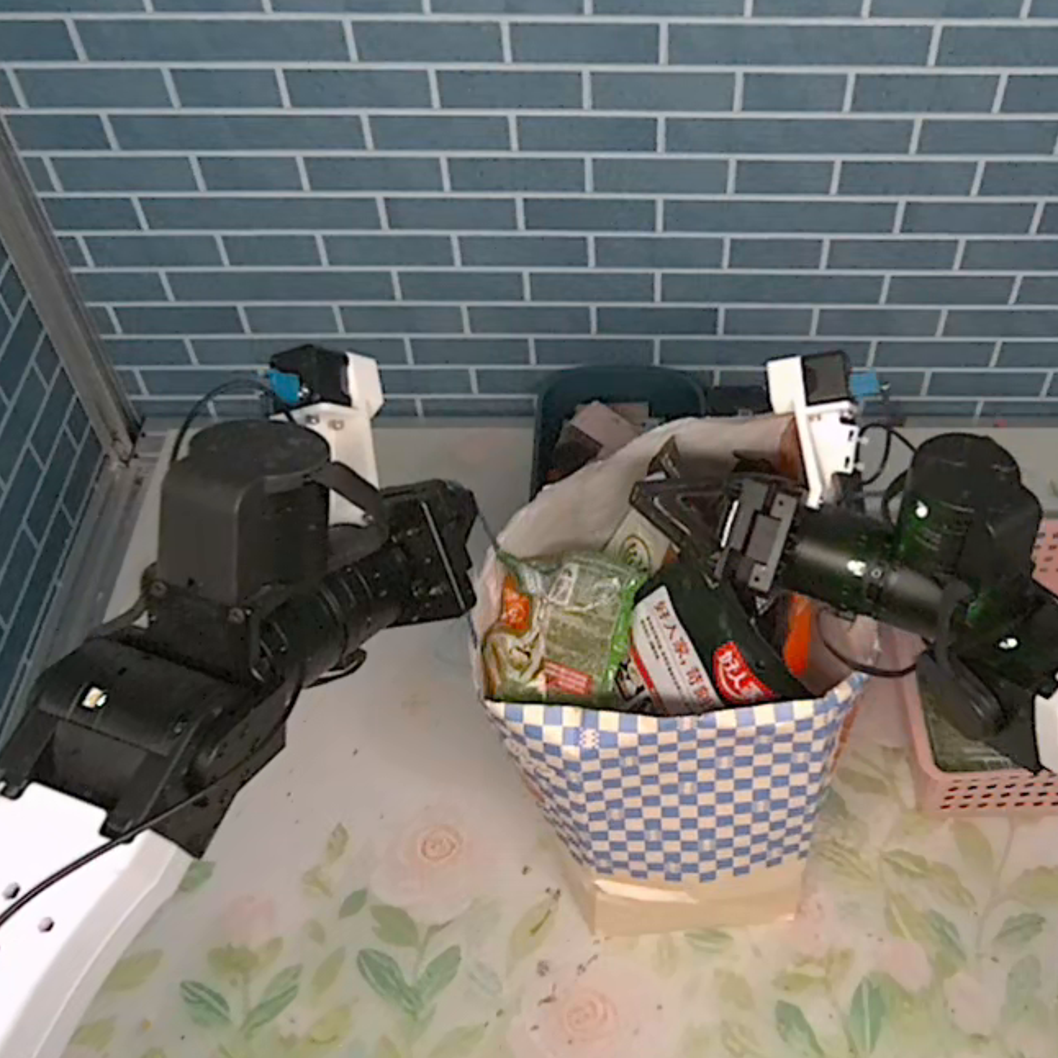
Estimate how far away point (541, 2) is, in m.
0.937
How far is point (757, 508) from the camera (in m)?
0.675
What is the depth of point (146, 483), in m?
1.203
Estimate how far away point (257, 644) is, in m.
0.492
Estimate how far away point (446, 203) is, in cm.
107.7
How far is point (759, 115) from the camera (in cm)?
100.9
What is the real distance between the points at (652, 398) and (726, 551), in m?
0.561
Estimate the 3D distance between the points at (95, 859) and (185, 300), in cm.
83.9
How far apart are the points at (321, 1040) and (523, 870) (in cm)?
18.4
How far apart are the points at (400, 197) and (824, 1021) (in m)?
0.767
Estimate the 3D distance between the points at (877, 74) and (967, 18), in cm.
7.9
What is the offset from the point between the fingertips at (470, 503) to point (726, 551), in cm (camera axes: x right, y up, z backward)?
14.6, -2.7, 1.3
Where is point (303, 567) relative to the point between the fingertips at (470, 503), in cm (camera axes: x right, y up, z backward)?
-4.3, -3.1, 18.7
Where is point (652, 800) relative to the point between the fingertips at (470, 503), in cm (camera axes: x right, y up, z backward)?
10.5, -18.6, -6.8
